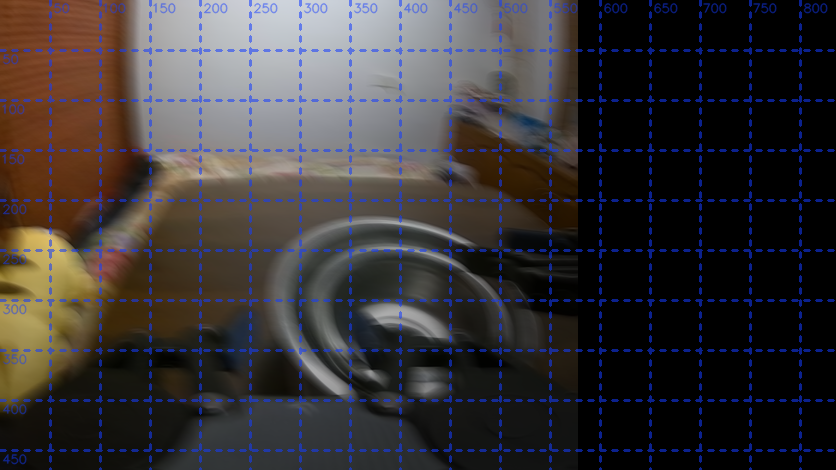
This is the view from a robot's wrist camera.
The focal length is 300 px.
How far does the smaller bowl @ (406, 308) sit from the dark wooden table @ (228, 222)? 10.7 inches
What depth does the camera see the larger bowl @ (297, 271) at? 7.5 inches
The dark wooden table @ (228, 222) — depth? 16.1 inches
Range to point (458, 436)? 1.7 inches
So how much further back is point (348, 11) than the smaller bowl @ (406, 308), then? 57.8 inches
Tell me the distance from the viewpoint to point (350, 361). 5.6 inches
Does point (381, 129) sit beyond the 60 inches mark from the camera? Yes
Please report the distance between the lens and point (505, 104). 65.3 inches
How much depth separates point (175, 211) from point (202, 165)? 35.7 inches
